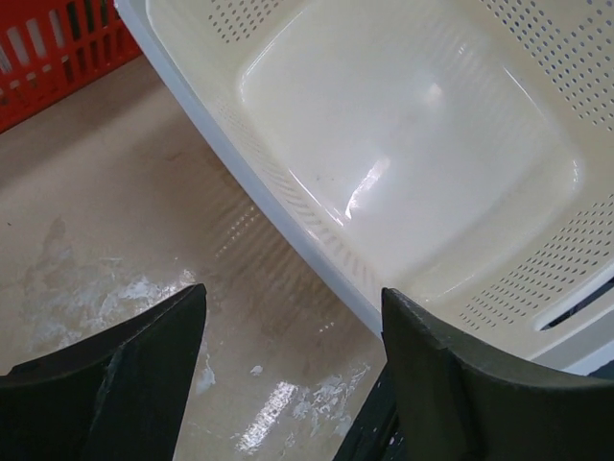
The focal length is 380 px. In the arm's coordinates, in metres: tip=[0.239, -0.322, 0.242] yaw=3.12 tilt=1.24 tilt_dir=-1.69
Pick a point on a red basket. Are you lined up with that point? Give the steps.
Red basket: pixel (59, 43)
Going straight down, the gripper lands at: (232, 347)
Offset right in the image ≈ -0.172 m
Offset up in the image ≈ 0.231 m
Image right, in the arm's axes = (cos(yaw), sin(yaw)) = (cos(3.12), sin(3.12)) = (-1.000, 0.022)
Image up, in the arm's axes = (-sin(yaw), cos(yaw)) = (-0.022, -1.000)
Move = offset right × image right + offset up × image up = -0.172 × (-1.000, 0.022) + 0.231 × (-0.022, -1.000) = (0.167, -0.235) m
Goal = tip + move = (0.239, -0.322) + (0.167, -0.235) = (0.406, -0.557) m
Length of the move = √(0.167² + (-0.235)²) = 0.288 m
Lined up (within 0.02 m)? 0.288 ≥ 0.02, so no
